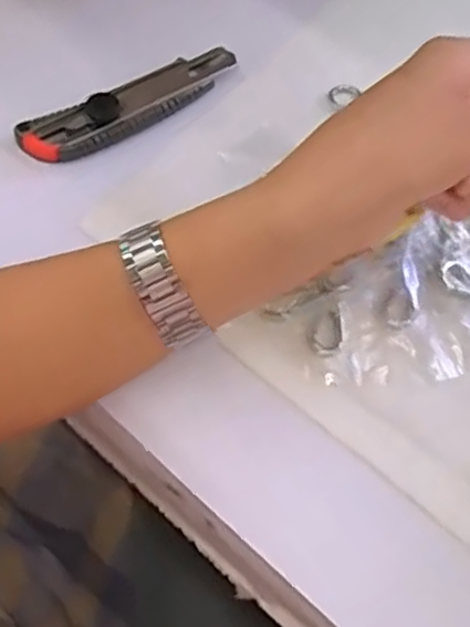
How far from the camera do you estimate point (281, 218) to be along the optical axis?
329mm

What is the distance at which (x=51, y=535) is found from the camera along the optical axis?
1.728 feet

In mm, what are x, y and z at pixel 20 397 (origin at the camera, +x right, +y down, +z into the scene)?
(-109, 43, 366)

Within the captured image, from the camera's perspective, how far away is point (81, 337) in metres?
0.355

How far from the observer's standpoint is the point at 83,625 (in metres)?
0.529

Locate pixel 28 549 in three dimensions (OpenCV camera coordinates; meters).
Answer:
(-0.146, 0.166, 0.513)

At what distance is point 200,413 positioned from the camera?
0.415 metres

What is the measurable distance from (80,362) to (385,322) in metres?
0.175

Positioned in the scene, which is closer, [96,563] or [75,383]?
[75,383]

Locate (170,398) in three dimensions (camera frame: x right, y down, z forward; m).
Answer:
(-0.037, 0.048, 0.416)

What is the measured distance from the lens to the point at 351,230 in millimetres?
343

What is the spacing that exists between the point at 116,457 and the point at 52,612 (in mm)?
175

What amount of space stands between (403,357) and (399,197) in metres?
0.113

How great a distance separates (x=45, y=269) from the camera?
35.5 cm

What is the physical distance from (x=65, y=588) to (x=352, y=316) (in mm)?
287

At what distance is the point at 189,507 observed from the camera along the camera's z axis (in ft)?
1.328

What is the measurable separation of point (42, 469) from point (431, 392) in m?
0.275

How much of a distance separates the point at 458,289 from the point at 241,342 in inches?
5.00

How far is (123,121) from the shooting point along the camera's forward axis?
0.461 meters
